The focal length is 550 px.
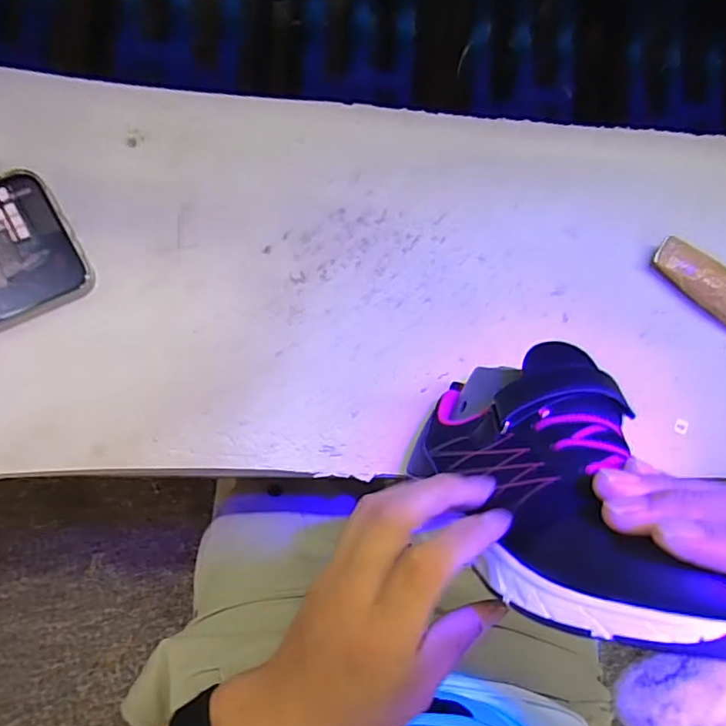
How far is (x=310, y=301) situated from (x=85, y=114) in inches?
7.03

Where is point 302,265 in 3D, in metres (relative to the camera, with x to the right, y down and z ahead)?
(-0.038, -0.061, 0.392)

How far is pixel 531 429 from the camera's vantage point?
260 mm

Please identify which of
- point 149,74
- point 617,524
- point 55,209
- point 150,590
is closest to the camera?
point 617,524

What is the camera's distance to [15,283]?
0.367 metres

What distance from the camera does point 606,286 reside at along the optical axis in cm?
40.2

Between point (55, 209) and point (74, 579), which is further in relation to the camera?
point (74, 579)

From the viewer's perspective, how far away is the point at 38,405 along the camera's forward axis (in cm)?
36.3

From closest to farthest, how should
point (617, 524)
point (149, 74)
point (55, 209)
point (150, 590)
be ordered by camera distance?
point (617, 524)
point (55, 209)
point (149, 74)
point (150, 590)

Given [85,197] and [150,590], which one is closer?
[85,197]

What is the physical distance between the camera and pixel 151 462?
1.184 feet

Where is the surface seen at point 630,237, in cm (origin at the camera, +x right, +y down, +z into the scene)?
(20.0, -8.9, 41.1)

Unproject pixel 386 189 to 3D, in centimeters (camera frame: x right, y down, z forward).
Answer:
(1.9, -11.5, 40.7)

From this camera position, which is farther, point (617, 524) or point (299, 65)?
point (299, 65)

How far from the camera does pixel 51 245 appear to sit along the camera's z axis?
0.371m

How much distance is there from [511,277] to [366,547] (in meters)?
0.241

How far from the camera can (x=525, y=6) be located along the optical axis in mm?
519

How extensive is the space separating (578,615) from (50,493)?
42.85 inches

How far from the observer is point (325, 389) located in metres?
0.378

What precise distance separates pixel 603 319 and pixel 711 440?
122mm

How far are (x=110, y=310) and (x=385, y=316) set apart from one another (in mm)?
176

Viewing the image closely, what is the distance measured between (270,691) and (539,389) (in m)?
0.198

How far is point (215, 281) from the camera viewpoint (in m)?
0.385
